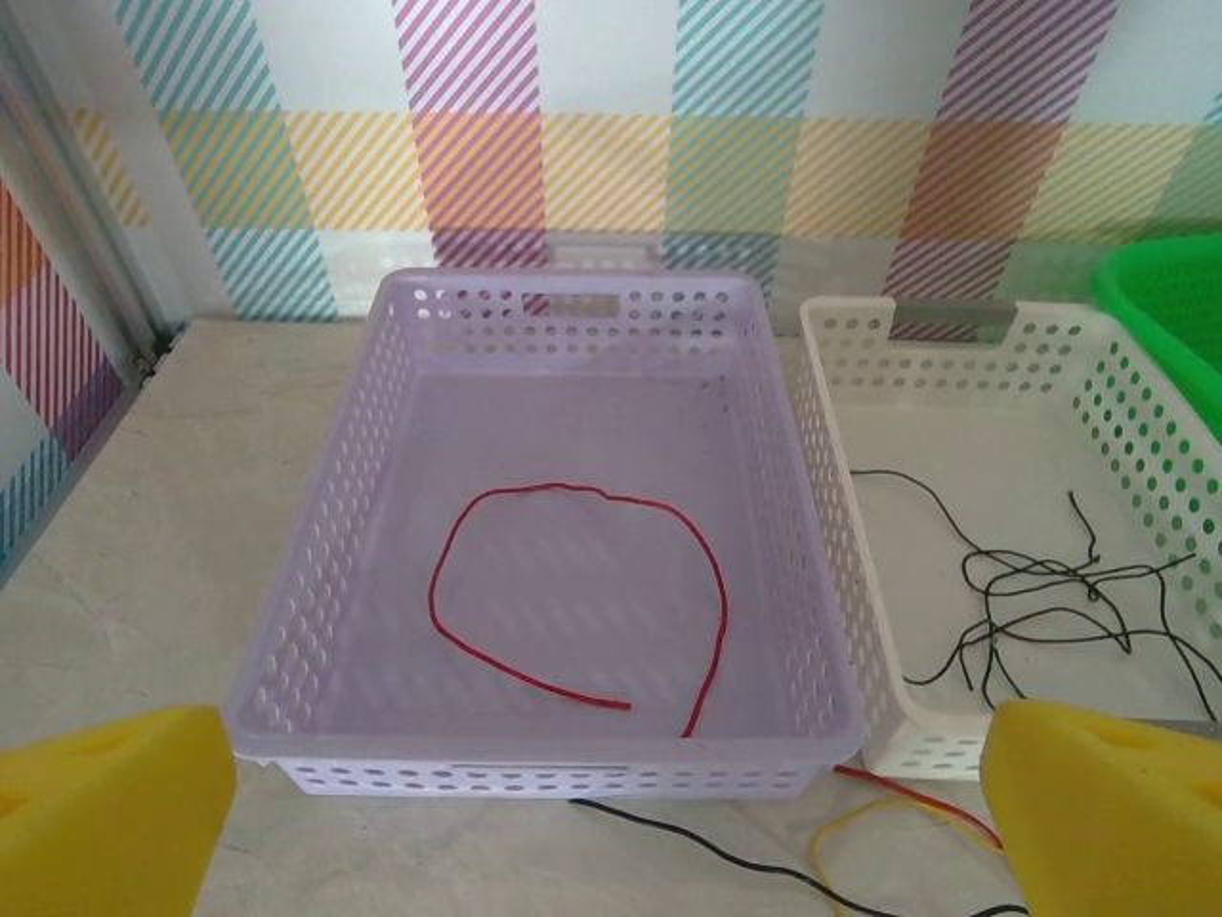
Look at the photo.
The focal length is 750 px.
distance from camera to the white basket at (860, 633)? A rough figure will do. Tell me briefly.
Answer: Somewhere near 34 cm.
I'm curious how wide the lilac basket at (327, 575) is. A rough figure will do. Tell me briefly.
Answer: Best guess: 25 cm.
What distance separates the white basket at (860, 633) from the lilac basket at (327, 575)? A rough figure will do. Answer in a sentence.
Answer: It comes to 27 cm.
